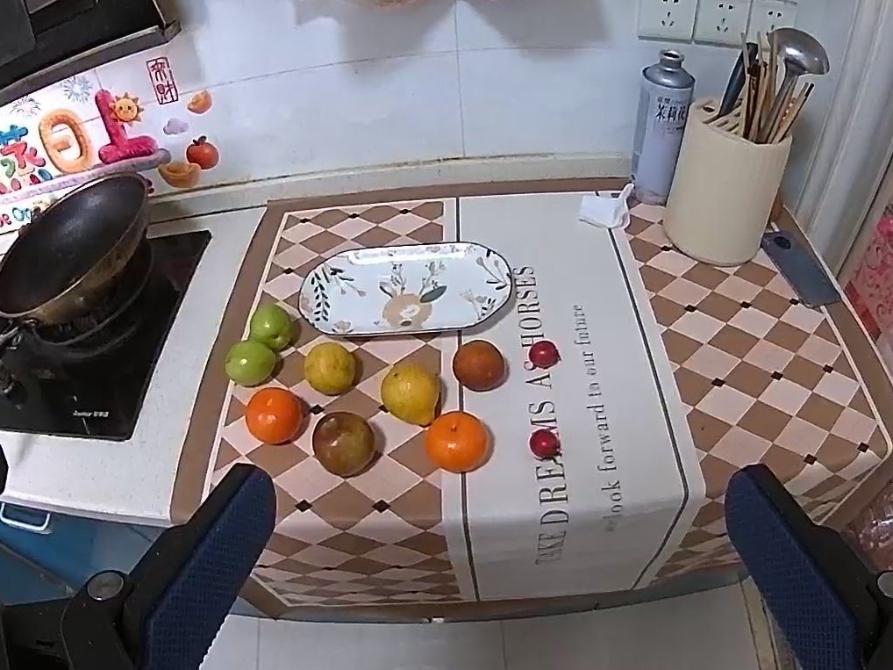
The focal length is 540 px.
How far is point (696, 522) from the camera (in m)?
0.544
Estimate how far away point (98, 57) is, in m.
0.536
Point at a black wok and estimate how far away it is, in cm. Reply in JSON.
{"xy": [67, 257], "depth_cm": 67.5}
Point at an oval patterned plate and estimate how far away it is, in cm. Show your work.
Location: (403, 289)
Endpoints: (300, 295), (512, 283)
Apparent size = √((512 - 300)² + (295 - 283)²) = 212 px
Real size ≈ 27.8 cm
Depth = focal length × real size / apparent size = 540 × 27.8 / 212 = 70.8 cm
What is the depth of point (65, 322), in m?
0.563
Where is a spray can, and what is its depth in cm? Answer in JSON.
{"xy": [667, 87], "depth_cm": 69.2}
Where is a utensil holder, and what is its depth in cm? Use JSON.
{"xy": [725, 177], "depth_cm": 63.8}
